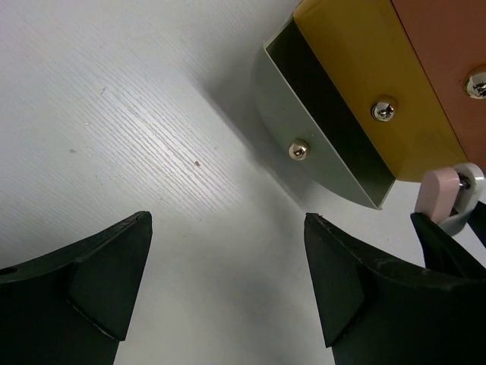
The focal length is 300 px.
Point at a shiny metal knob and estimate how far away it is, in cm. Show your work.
Position in the image: (383, 110)
Endpoints: (377, 102), (392, 117)
Size in the image = √((392 − 377)² + (117 − 102)²) = 21 px
Actual size ≈ 1.9 cm
Distance from the camera = focal length × actual size / size in the image = 300 × 1.9 / 21 = 27.1 cm
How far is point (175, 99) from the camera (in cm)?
31.3
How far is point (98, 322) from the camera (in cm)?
9.4
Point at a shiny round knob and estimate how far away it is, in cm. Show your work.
Position in the image: (299, 148)
Endpoints: (294, 159), (303, 140)
Size in the image = √((303 − 294)² + (159 − 140)²) = 21 px
Actual size ≈ 2.1 cm
Distance from the camera = focal length × actual size / size in the image = 300 × 2.1 / 21 = 30.0 cm
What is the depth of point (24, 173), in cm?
25.1
